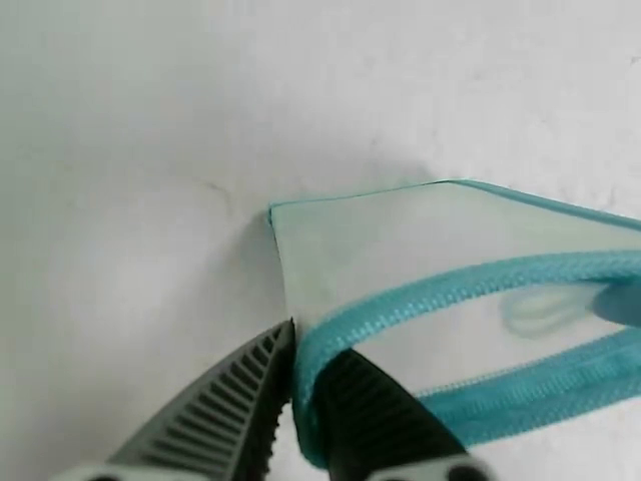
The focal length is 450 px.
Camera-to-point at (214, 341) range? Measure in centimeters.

29.5 centimeters

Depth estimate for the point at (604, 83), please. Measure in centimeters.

30.4 centimeters

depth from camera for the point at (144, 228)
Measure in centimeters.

30.3 centimeters

